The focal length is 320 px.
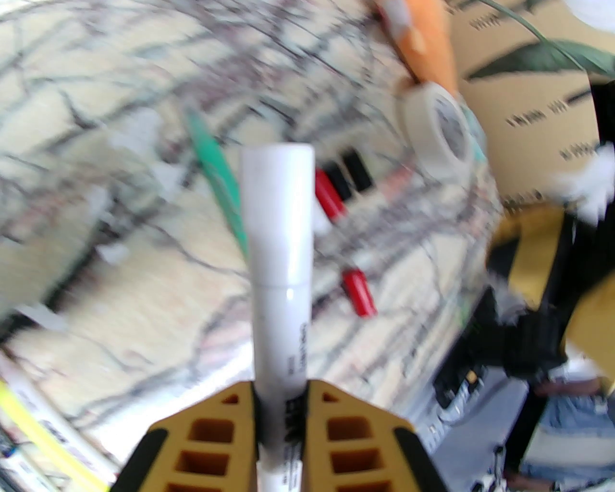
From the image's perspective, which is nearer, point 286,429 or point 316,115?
point 286,429

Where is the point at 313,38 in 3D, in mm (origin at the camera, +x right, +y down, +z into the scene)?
(32, -189, 262)

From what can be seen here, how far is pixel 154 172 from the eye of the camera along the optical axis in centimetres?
17.8

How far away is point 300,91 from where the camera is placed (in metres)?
0.244

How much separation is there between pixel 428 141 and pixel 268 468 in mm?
325

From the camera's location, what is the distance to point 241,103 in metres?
0.214

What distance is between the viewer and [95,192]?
15.8 cm

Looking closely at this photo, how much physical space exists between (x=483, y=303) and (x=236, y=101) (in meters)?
0.418

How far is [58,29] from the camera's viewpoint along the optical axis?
140mm

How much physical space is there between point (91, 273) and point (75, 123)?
9.0cm

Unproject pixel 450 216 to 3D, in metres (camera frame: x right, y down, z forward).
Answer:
(0.210, -0.024, 0.353)

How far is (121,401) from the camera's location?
15.0 centimetres

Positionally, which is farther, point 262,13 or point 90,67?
point 262,13

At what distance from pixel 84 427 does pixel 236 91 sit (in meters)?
0.246

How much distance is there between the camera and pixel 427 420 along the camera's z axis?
30.3 cm

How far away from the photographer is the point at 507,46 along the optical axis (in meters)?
0.363

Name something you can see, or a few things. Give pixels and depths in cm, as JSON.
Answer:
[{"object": "whitish cap", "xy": [277, 211], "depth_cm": 6.6}, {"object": "white pen", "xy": [283, 336], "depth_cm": 7.2}]

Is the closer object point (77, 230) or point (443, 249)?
point (77, 230)
